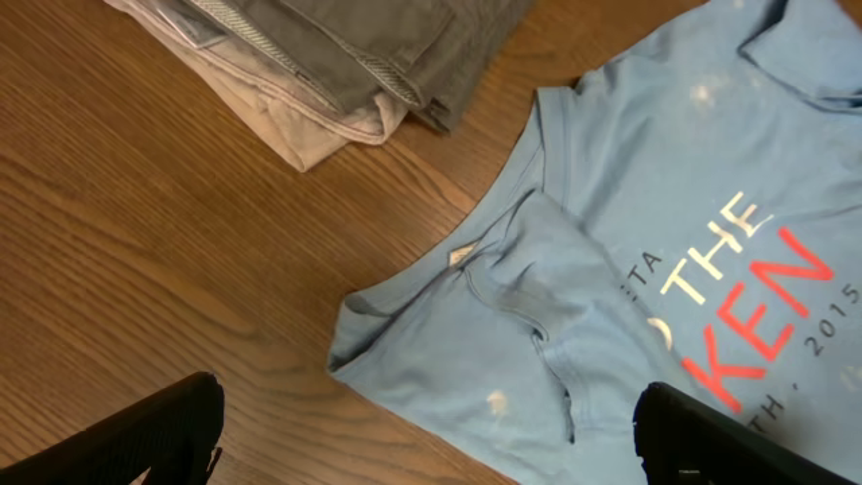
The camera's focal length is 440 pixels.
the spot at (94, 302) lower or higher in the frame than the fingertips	Higher.
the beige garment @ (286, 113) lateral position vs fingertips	3.6 inches to the left.
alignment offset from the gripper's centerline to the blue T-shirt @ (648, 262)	6.1 inches to the right; 3.1 inches down.
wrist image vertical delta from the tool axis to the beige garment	1.0 inches up.
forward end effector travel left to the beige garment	8.4 inches.
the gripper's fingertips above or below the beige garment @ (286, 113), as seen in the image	Below.
